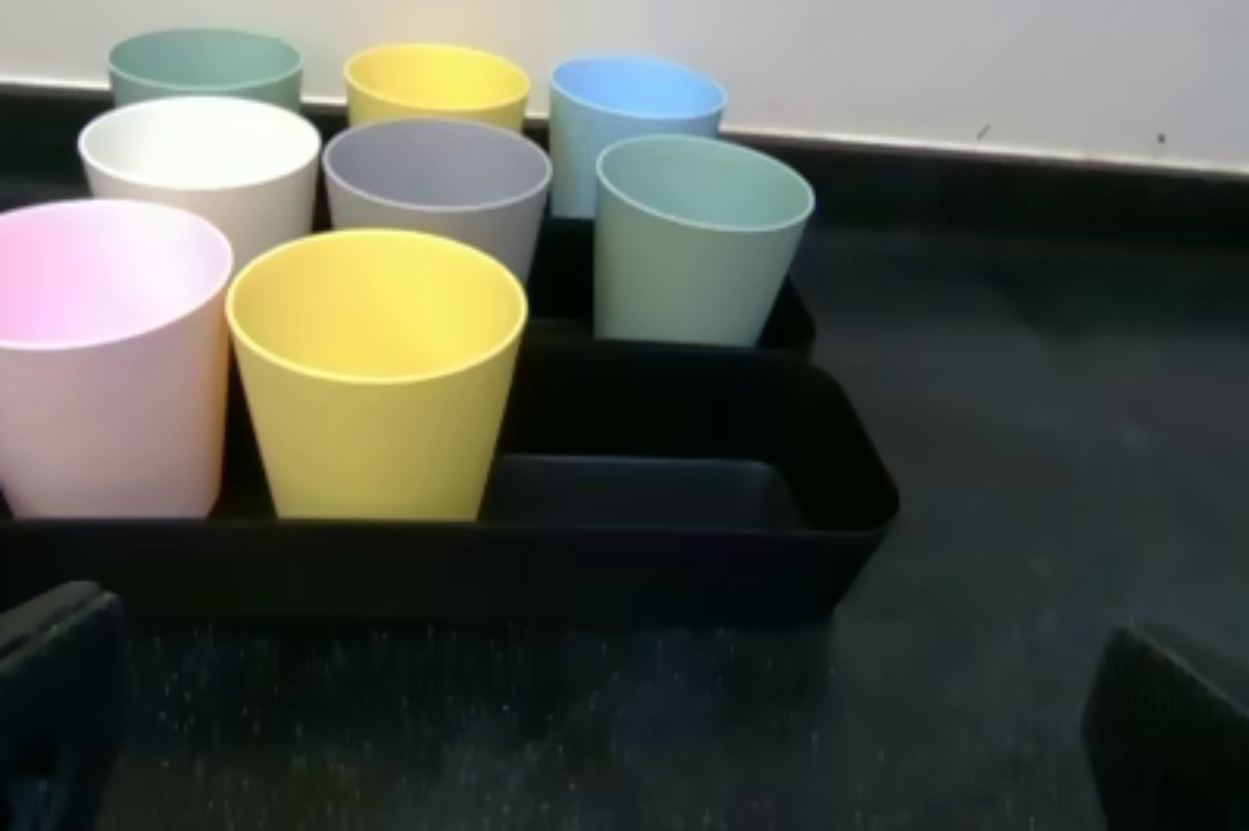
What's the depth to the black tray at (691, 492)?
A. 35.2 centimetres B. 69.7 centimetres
A. 35.2 centimetres
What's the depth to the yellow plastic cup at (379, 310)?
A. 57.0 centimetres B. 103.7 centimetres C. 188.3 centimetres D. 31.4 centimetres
D. 31.4 centimetres
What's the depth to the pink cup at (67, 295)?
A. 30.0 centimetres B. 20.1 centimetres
A. 30.0 centimetres
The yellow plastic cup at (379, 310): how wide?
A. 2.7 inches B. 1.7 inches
A. 2.7 inches
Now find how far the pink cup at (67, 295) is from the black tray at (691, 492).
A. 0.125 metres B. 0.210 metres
B. 0.210 metres
